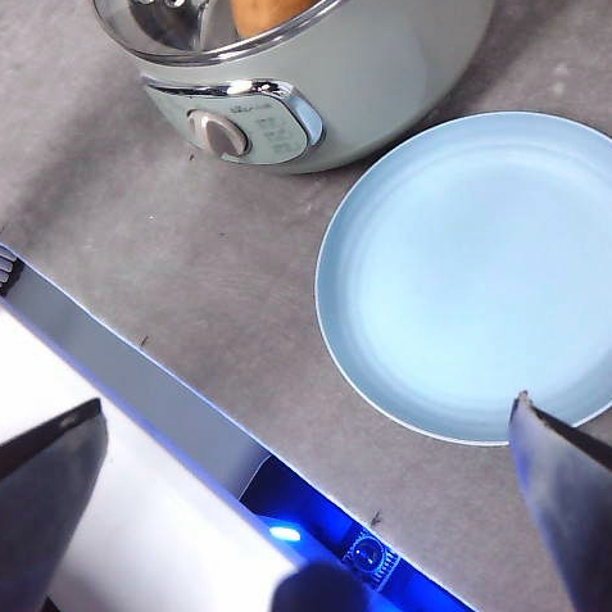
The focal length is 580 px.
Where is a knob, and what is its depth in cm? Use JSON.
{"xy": [218, 136], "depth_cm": 35.2}
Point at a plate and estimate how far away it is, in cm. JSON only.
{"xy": [501, 259], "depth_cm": 34.6}
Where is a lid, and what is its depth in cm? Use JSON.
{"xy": [187, 31], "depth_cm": 41.3}
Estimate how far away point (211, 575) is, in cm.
36.2
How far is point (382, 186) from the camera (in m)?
0.380
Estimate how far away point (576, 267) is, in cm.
32.8
